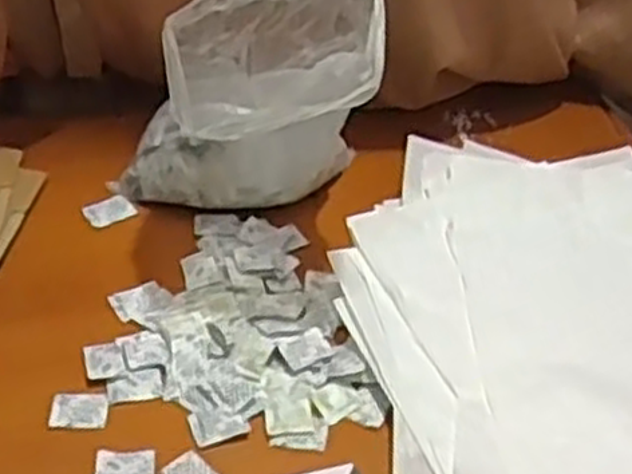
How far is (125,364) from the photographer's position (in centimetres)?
73.2

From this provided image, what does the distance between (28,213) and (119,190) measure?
8.5cm

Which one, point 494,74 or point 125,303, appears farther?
point 494,74

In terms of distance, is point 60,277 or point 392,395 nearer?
point 392,395

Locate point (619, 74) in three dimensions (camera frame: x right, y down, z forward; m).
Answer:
(0.318, -0.171, 1.017)

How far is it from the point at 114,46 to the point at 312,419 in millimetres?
416

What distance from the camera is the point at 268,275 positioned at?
807mm

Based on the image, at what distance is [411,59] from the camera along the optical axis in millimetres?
899

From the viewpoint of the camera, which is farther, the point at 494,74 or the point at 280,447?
the point at 494,74

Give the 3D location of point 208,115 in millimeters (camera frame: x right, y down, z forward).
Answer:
(-79, -89, 712)

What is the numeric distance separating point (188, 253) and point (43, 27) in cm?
24.3

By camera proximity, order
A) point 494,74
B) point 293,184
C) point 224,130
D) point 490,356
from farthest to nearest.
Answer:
point 494,74
point 293,184
point 490,356
point 224,130

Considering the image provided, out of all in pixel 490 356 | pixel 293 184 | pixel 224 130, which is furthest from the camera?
pixel 293 184

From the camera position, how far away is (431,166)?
2.817 ft

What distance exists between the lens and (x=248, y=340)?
73.9cm

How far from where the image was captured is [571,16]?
0.986 m

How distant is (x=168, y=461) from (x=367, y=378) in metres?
0.159

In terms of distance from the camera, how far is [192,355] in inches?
28.99

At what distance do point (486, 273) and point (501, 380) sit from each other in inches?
4.19

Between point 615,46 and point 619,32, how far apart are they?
0.051 feet

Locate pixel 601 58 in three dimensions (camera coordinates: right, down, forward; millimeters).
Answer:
(295, -185, 1001)

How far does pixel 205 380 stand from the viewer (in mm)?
720

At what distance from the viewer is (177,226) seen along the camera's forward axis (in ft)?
2.810
